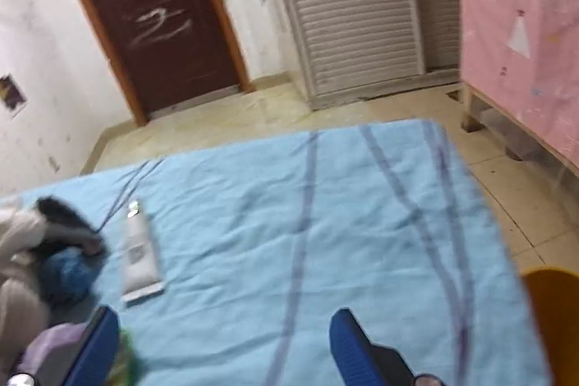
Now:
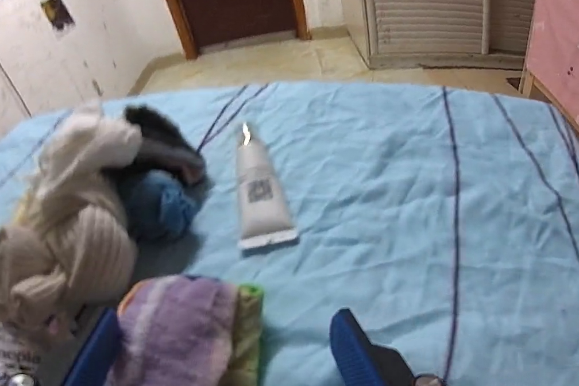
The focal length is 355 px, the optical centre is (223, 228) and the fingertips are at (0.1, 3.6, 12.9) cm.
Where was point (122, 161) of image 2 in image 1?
[32, 243]
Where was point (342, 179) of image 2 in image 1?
[205, 235]
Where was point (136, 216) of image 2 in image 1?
[46, 285]
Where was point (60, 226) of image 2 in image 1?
out of view
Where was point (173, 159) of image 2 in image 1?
[76, 237]
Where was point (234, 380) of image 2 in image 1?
out of view
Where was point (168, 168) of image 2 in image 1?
[75, 244]
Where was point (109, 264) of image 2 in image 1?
[25, 321]
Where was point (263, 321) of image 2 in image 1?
[132, 354]
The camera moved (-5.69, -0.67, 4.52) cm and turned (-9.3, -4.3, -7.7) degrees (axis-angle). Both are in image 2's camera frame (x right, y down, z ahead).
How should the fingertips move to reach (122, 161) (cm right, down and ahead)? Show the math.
Match in image 1: (32, 243)
Lens distortion: too large to triangulate
Depth ≈ 16.8 cm
Right of the camera ≈ -5.0 cm
Down from the camera ≈ -3.3 cm
Offset = (right, down, depth) - fingertips = (-5.0, -3.3, 16.8) - (0.1, 3.6, 12.9) = (-5.1, -6.9, 3.9) cm
Would closing now pinch that exact spot? no
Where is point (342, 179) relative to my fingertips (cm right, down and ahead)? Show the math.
Match in image 1: (205, 235)
Lens distortion: small
Corrected for the turn = (205, 235) rotated by (9.3, 4.3, 7.7) degrees = (235, 176)
Shift in x = 235 - 342 = -107 px
Pixels from centre = 235 - 223 = 12 px
Depth = (focal length * move right - pixels from centre * move ahead) / shift = (355 * (-5.69) - 12 * 4.52) / (-107) = (-2019.95 - 54.24) / (-107) = -2074.19 / (-107) = 19.4 cm
Right of the camera ≈ 6.7 cm
Down from the camera ≈ -2.8 cm
Offset = (right, down, depth) - fingertips = (6.7, -2.8, 19.4) - (0.1, 3.6, 12.9) = (6.6, -6.4, 6.5) cm
Would closing now pinch that exact spot? no
